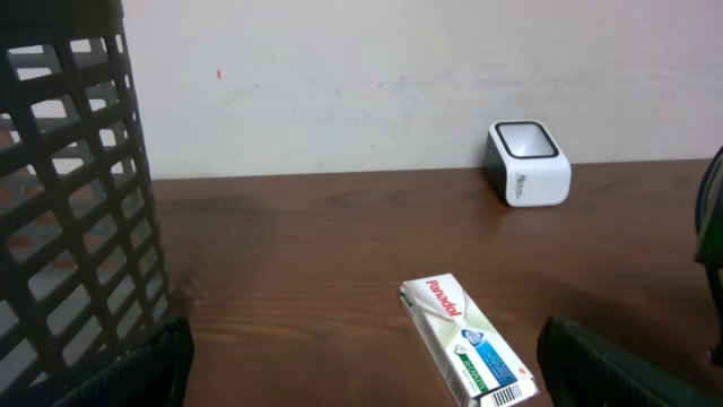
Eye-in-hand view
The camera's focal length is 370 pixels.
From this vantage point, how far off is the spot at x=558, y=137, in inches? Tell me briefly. The distance from the camera to the spot at x=558, y=137 is 23.5 in.
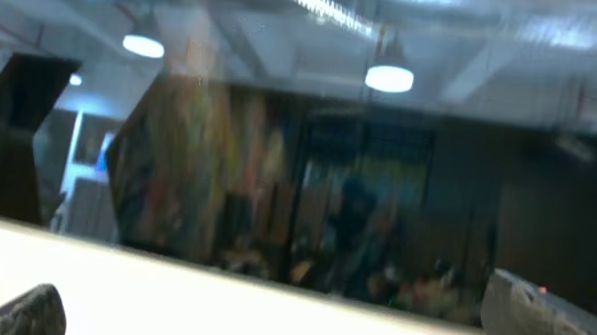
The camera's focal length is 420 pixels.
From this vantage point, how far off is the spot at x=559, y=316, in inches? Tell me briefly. The distance from the camera to the spot at x=559, y=316 is 3.0 in.
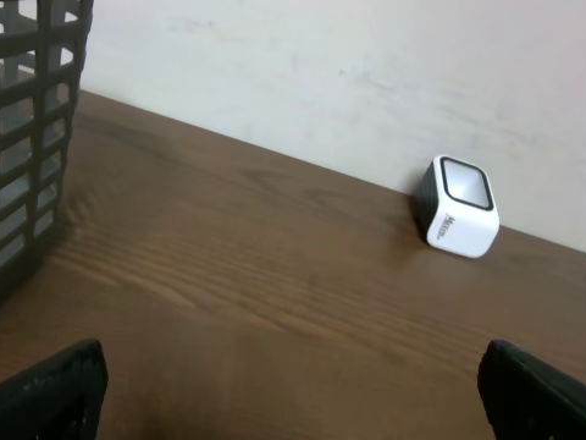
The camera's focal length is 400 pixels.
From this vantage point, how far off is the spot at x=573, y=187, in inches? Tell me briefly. The distance from the camera to the spot at x=573, y=187 is 23.9 in.
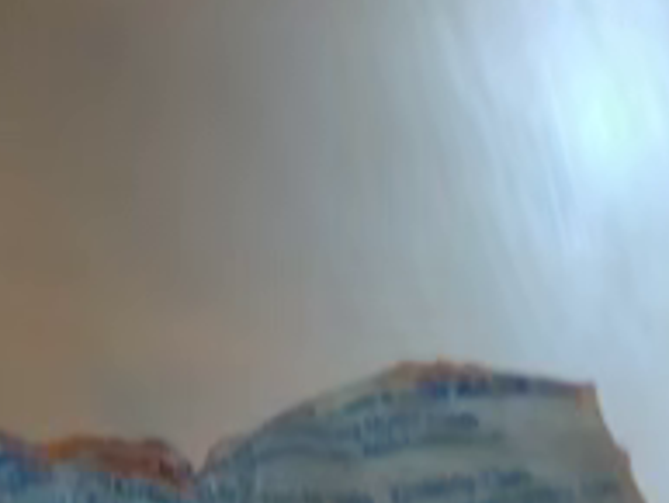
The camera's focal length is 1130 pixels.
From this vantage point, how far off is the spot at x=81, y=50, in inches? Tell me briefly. The distance from the camera to the spot at x=81, y=50 is 7.7 in.
